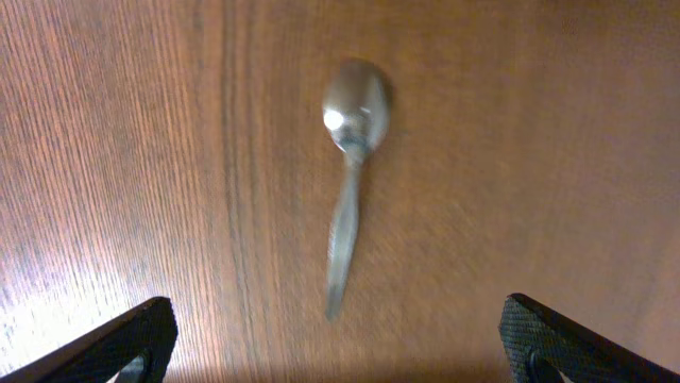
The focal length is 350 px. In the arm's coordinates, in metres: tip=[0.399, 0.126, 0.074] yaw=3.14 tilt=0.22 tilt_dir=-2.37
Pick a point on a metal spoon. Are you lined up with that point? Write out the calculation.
Metal spoon: pixel (355, 102)
Spot straight below the gripper: (313, 209)
Offset right in the image ≈ 0.020 m
Offset up in the image ≈ 0.052 m
Image right, in the arm's axes = (cos(yaw), sin(yaw)) = (cos(3.14), sin(3.14)) = (-1.000, 0.002)
Image up, in the arm's axes = (-sin(yaw), cos(yaw)) = (-0.002, -1.000)
Move = offset right × image right + offset up × image up = 0.020 × (-1.000, 0.002) + 0.052 × (-0.002, -1.000) = (-0.020, -0.052) m
New position = tip + move = (0.399, 0.126) + (-0.020, -0.052) = (0.379, 0.074) m
Distance to move = √((-0.020)² + (-0.052)²) = 0.056 m
Lined up (within 0.02 m)? 0.056 ≥ 0.02, so no
